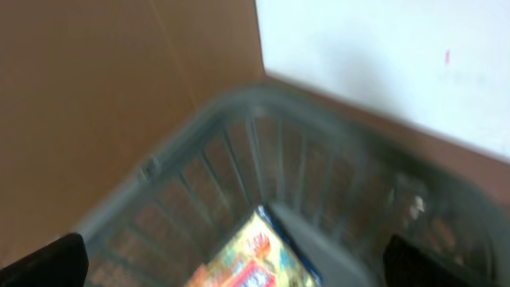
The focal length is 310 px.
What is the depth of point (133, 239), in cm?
33.6
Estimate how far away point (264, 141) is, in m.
0.398
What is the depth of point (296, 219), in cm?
50.3
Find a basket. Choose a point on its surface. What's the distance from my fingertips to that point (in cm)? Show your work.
Where the fingertips would meet: pixel (228, 251), depth ≈ 9.5 cm
Basket: pixel (266, 149), depth ≈ 41.3 cm
Forward = object depth − fingertip depth = 41.3 − 9.5 = 31.8 cm
Right of the fingertips ≈ 4.7 cm
Down from the fingertips ≈ -2.2 cm
Total distance = √(forward² + right² + down²) = √(31.8² + 4.7² + (-2.2)²) = 32.2 cm
